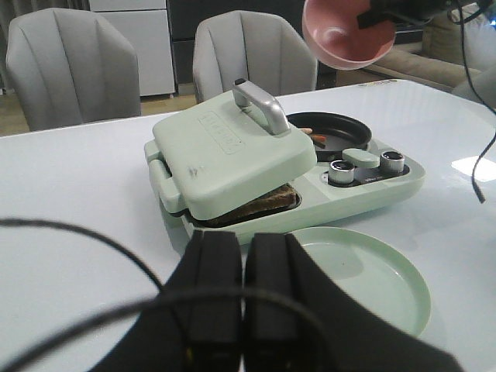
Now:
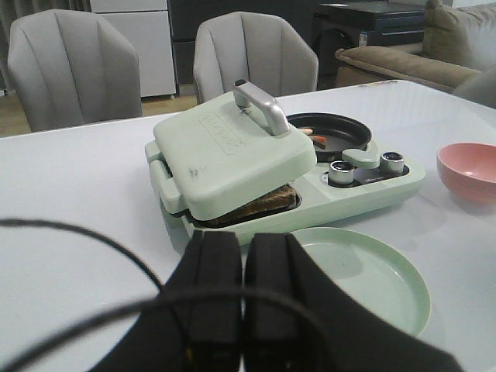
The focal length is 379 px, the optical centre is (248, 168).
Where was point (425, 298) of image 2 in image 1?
[426, 298]
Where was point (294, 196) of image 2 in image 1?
[294, 195]
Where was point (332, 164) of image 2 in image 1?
[332, 164]
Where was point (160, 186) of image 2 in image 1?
[159, 186]
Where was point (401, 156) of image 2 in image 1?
[401, 156]
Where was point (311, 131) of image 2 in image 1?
[310, 130]
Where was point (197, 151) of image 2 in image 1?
[196, 150]
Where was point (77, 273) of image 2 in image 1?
[76, 273]
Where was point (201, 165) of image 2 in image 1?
[200, 164]
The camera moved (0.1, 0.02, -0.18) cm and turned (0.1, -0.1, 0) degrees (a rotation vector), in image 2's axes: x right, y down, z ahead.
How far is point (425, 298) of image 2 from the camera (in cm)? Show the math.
Same point in image 1: (426, 298)
Lens distortion: small
Without the rotation = (426, 298) rotated by (-0.1, 0.1, 0) degrees = (427, 299)
Disparity in x = 427 - 425 = 2 px, too small to triangulate
Estimated depth ≈ 39.1 cm
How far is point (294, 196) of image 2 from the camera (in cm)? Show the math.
Same point in image 1: (294, 195)
Lens distortion: small
Without the rotation = (294, 195) rotated by (-0.1, 0.1, 0) degrees = (295, 196)
Disparity in x = 295 - 294 = 1 px, too small to triangulate
Estimated depth ≈ 45.5 cm
